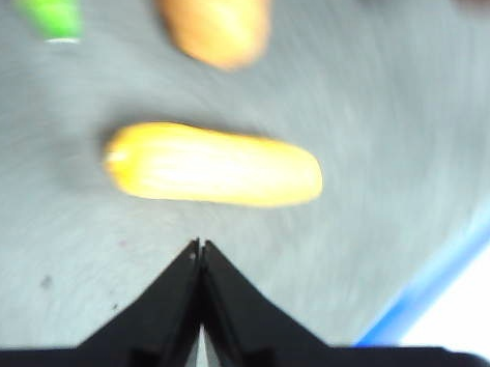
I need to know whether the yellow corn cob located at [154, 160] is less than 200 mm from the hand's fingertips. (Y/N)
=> Y.
